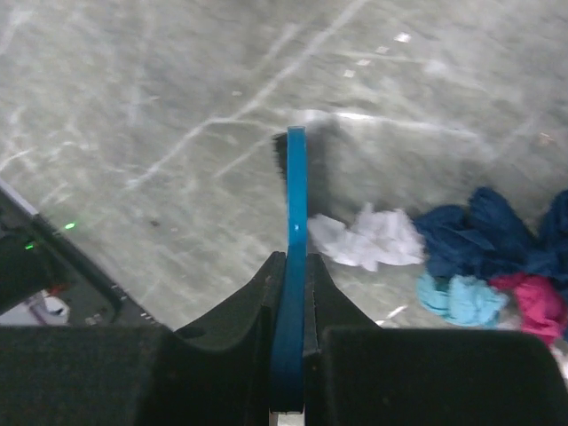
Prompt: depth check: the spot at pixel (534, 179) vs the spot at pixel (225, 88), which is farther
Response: spot at pixel (225, 88)

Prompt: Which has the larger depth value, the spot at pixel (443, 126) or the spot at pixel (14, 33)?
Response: spot at pixel (14, 33)

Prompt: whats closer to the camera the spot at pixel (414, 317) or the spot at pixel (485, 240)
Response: spot at pixel (485, 240)

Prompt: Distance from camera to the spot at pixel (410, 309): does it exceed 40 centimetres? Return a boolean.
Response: false

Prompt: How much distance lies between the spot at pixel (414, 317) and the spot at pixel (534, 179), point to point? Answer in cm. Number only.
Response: 10.7

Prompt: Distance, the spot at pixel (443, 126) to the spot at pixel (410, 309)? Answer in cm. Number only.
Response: 11.3

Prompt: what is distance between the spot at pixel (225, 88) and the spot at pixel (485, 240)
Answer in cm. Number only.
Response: 15.9

